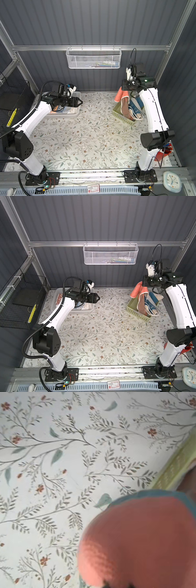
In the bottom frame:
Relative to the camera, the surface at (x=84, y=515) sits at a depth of 0.471 m.
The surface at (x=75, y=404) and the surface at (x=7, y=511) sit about 0.220 m from each other.
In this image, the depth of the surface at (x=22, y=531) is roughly 0.489 m.
